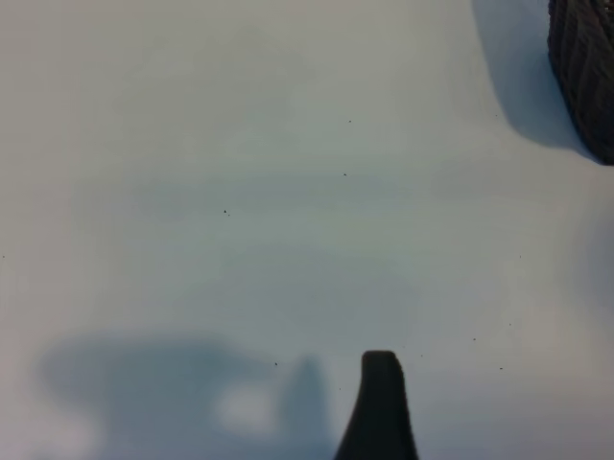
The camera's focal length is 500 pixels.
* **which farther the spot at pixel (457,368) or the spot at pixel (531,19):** The spot at pixel (531,19).
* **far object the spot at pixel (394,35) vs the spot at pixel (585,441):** The spot at pixel (394,35).
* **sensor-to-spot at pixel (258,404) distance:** 9.9 in.
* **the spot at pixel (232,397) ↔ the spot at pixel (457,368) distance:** 4.6 in.
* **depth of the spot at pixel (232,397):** 10.0 in.
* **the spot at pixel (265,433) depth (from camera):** 9.7 in.
